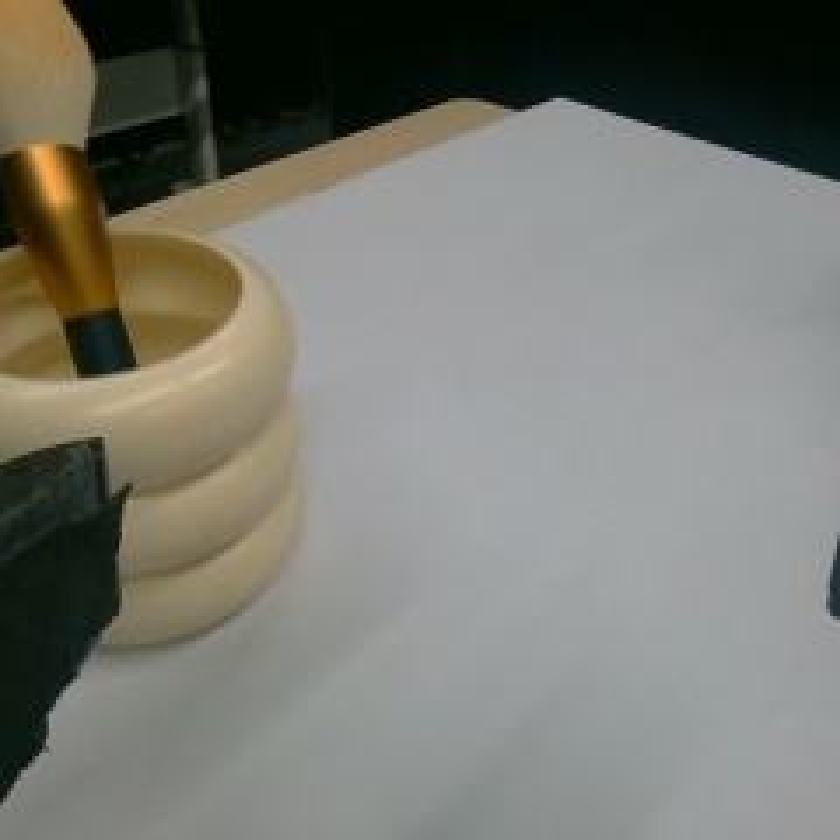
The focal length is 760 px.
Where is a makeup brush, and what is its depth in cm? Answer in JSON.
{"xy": [5, 43], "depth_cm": 19.2}
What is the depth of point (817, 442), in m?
0.324
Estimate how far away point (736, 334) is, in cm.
38.6
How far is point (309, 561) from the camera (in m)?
0.260
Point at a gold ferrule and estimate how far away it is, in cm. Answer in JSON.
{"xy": [54, 197], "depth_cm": 20.0}
